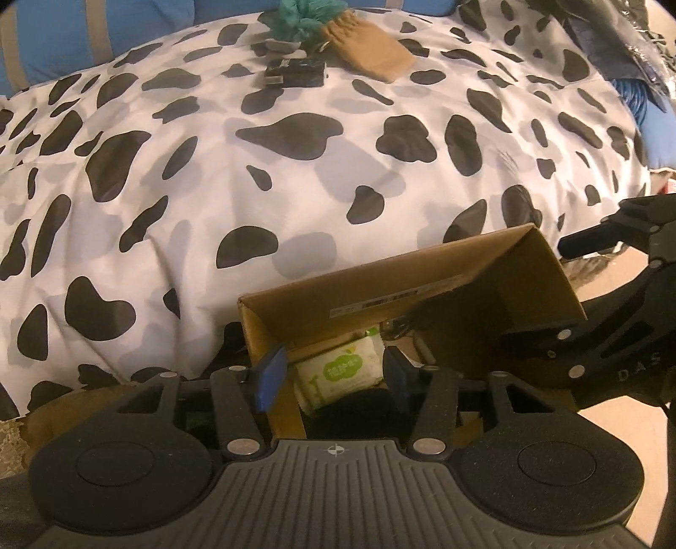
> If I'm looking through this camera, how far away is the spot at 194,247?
approx. 22.5 cm
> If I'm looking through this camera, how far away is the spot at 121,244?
approx. 22.1 cm
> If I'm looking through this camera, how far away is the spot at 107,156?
approx. 24.6 cm
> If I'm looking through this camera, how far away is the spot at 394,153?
approx. 28.2 cm
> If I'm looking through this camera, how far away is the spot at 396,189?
approx. 26.6 cm
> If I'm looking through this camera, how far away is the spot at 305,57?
approx. 35.6 cm
